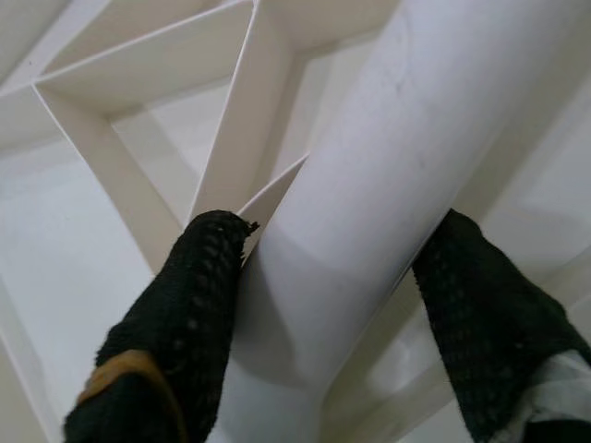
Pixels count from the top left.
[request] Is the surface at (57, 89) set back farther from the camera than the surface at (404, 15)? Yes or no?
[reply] Yes.
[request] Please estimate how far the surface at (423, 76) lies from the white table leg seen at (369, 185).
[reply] About 2.2 cm.
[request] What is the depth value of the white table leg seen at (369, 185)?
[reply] About 7.3 cm.
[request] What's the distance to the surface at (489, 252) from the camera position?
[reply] About 7.0 cm.
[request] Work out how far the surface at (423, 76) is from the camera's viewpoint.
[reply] About 7.0 cm.
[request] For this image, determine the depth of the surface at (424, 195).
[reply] About 7.3 cm.
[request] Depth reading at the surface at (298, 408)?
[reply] About 8.5 cm.
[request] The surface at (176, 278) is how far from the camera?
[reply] About 6.7 cm.
